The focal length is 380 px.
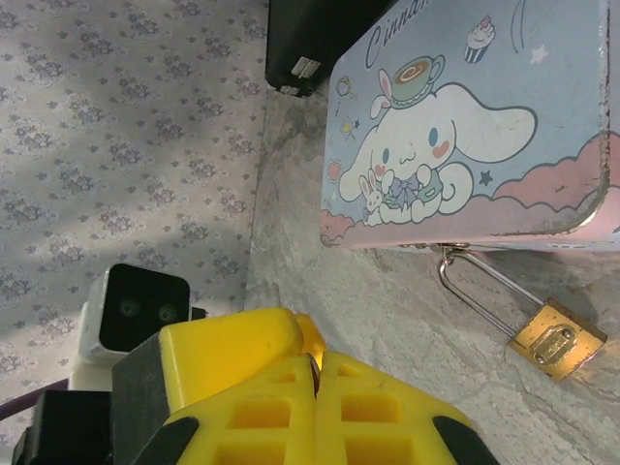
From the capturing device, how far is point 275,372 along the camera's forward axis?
8.2 centimetres

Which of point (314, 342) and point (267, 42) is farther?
point (267, 42)

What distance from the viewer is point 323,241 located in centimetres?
24.9

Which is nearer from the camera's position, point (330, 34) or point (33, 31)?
point (330, 34)

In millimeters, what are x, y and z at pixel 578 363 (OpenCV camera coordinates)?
(112, 55, 157)

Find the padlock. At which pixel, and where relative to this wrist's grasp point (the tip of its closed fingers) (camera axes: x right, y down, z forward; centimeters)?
[559, 339], offset (10.5, 1.0, 6.7)

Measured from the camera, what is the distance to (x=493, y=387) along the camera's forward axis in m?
0.206

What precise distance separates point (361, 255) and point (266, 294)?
10.46 inches

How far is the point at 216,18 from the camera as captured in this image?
708mm

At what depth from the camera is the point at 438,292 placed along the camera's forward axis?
0.826ft

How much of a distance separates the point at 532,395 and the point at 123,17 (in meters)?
0.774

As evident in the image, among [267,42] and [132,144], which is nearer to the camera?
[267,42]

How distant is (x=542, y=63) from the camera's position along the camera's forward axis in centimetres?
12.0

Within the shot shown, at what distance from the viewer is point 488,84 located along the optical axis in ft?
0.453

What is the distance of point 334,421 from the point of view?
0.063 meters

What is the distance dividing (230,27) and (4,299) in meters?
0.605

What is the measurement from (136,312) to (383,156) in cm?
14.2

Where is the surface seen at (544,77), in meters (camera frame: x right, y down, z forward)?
(0.074, -0.049, 0.118)
